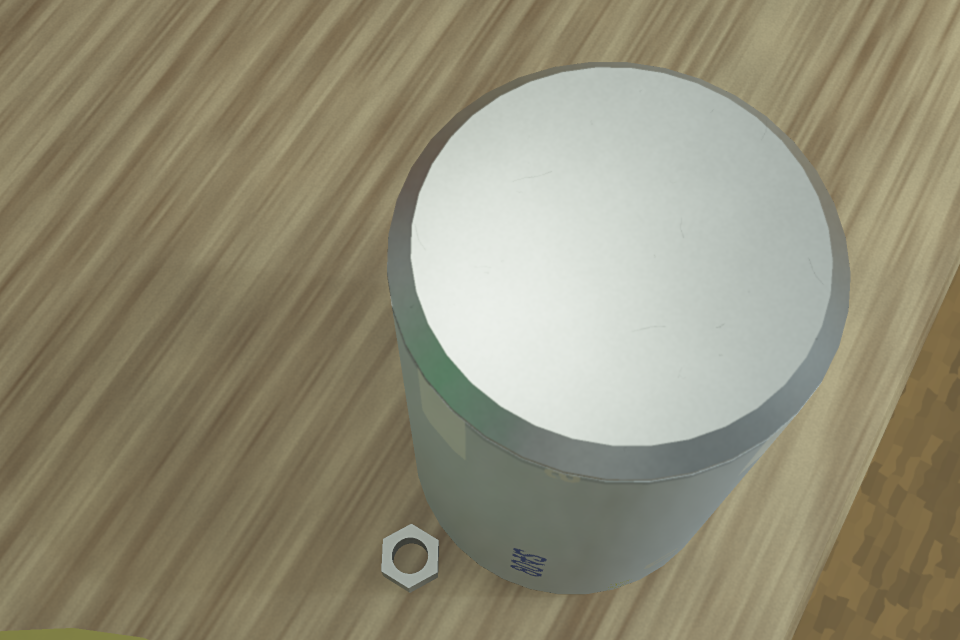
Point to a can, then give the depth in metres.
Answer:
(606, 315), 0.174 metres

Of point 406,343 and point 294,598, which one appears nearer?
point 406,343

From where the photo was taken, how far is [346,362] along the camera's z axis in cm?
28.8

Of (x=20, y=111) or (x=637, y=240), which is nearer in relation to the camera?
(x=637, y=240)

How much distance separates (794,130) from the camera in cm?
31.6

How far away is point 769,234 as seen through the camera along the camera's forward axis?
18.0cm

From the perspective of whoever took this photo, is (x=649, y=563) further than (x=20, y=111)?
No

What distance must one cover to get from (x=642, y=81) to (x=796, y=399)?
0.193ft

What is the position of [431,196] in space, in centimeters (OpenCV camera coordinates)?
(-0.8, -2.0, 18.2)

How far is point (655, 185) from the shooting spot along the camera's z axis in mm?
183

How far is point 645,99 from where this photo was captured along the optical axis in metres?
0.189

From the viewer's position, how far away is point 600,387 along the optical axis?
17.0 centimetres

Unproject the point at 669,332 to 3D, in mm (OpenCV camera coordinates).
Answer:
(29, 2, 173)

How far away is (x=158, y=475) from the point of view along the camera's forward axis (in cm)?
27.7

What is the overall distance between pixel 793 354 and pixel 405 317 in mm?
59

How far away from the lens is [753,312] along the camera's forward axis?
0.573 feet

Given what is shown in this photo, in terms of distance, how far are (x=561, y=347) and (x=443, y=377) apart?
18mm

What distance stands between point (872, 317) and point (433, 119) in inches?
5.05
